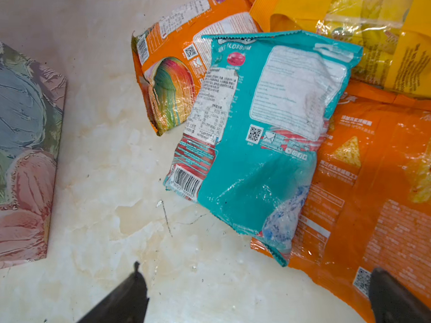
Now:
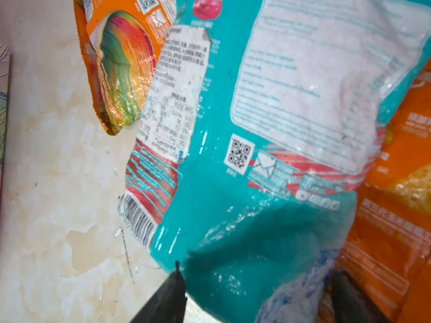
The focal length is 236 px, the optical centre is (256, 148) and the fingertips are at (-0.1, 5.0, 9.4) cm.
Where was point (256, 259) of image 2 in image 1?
[265, 190]
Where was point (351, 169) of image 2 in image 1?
[312, 137]
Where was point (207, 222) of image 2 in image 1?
[234, 173]
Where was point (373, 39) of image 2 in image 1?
[319, 77]
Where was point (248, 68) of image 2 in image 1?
[260, 90]
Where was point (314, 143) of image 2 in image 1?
[294, 124]
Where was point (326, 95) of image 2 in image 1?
[299, 102]
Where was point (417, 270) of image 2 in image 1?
[347, 193]
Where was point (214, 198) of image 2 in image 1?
[240, 159]
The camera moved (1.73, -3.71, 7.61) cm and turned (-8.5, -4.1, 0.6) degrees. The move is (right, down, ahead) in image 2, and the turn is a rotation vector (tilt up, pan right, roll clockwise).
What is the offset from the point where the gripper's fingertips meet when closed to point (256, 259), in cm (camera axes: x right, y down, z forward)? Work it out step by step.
In image 1: (265, 190)
Lens distortion: small
Without the rotation = (265, 190) rotated by (8.5, 4.1, -0.6) degrees = (282, 154)
Parallax in y = 154 - 259 = -105 px
Pixels from centre = 154 - 148 = 6 px
Depth = (focal length · move down - pixels from centre · move ahead) / parallax = (236 · (-3.71) - 6 · 7.61) / (-105) = (-875.56 - 45.66) / (-105) = -921.22 / (-105) = 8.8 cm
Right of the camera ≈ 0.0 cm
Down from the camera ≈ 3.9 cm
Offset = (right, down, depth) - fingertips = (0.0, 3.9, 8.8) - (-0.1, 5.0, 9.4) = (0.1, -1.1, -0.6) cm
Would closing now pinch that exact spot? maybe
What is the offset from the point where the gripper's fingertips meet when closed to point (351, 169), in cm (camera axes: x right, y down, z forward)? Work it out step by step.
In image 1: (312, 137)
Lens distortion: small
Without the rotation = (312, 137) rotated by (8.5, 4.1, -0.6) degrees = (331, 100)
Parallax in y = 100 - 169 = -69 px
Pixels from centre = 100 - 148 = -48 px
Depth = (focal length · move down - pixels from centre · move ahead) / parallax = (236 · (-3.71) - (-48) · 7.61) / (-69) = (-875.56 - (-365.28)) / (-69) = -510.28 / (-69) = 7.4 cm
Right of the camera = (x - centre x) · depth / focal length = (351 - 256) · 7.4 / 236 = 3.0 cm
Down from the camera = (y - centre y) · depth / focal length = (169 - 148) · 7.4 / 236 = 0.7 cm
Offset = (right, down, depth) - fingertips = (3.0, 0.7, 7.4) - (-0.1, 5.0, 9.4) = (3.1, -4.3, -2.0) cm
Would closing now pinch that exact spot? no
